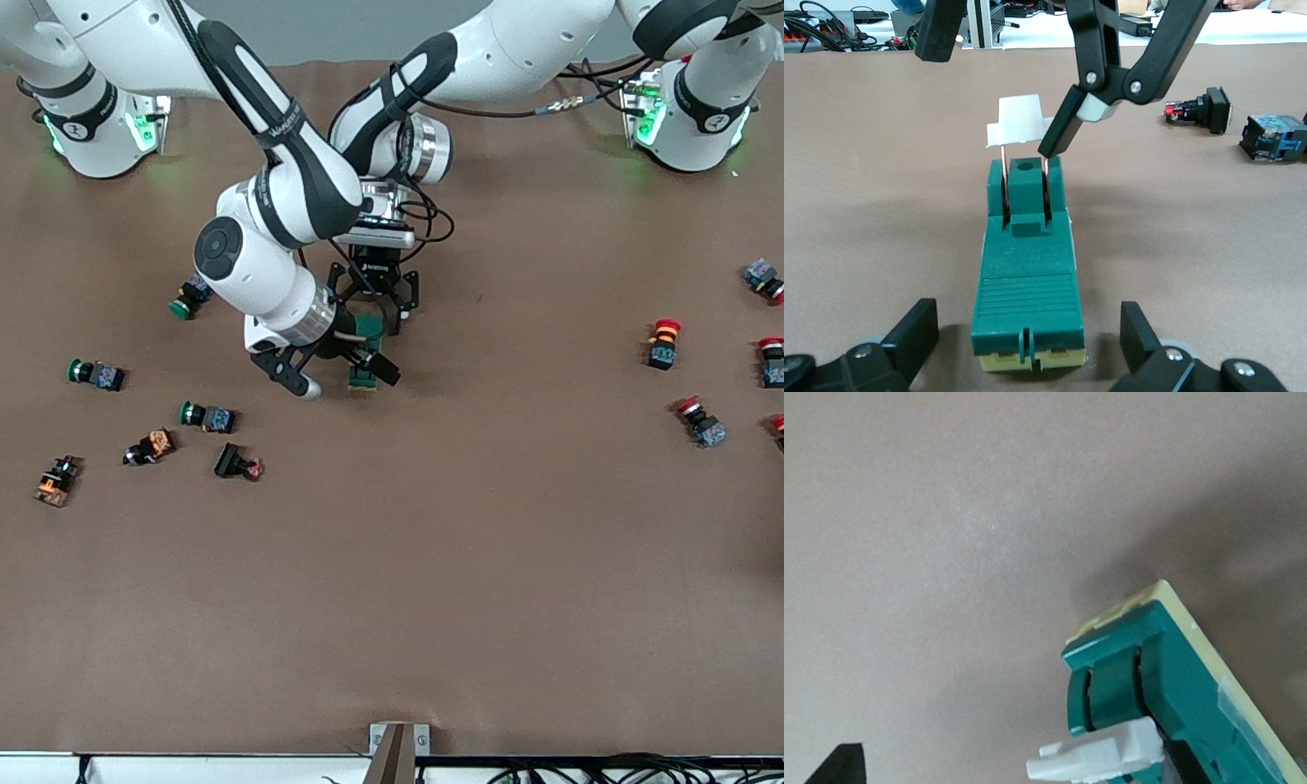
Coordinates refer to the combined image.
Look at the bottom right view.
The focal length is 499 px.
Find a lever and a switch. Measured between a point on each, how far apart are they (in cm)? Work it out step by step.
Lever: at (1100, 752), depth ≈ 15.0 cm
Switch: at (1198, 684), depth ≈ 16.6 cm
Difference across the image ≈ 3.8 cm
Depth difference = 16.6 - 15.0 = 1.6 cm
Distance = sqrt(difference across the image^2 + depth difference^2) = sqrt(3.8^2 + 1.6^2) = 4.1 cm
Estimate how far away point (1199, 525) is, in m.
0.174
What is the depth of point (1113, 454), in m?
0.176
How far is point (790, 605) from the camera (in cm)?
27.3
